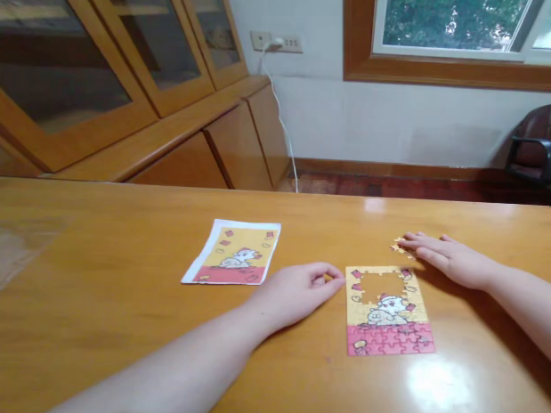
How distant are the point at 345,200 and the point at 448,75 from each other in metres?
1.362

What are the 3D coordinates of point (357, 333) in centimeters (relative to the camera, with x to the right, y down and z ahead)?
(9.3, 20.1, 30.8)

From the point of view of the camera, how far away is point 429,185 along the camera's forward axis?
1.688 meters

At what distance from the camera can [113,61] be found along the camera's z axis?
875 millimetres

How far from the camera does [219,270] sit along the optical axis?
43.4 centimetres

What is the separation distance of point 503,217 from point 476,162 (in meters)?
1.526

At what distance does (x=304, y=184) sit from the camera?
194.9 cm

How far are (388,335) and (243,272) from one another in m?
0.227

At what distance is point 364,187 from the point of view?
1823mm

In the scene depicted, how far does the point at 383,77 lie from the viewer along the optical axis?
1.412 meters

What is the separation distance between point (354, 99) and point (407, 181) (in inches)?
28.75

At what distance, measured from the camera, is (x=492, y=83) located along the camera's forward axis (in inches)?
50.37

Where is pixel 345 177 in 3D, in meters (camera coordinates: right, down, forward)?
(0.478, -0.279, 1.921)

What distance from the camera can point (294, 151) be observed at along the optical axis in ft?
5.864

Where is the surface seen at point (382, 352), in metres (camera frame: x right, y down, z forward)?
(0.115, 0.220, 0.281)

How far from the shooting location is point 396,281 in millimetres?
356

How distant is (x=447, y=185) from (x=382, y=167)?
480mm

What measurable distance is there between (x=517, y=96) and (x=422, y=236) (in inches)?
65.70
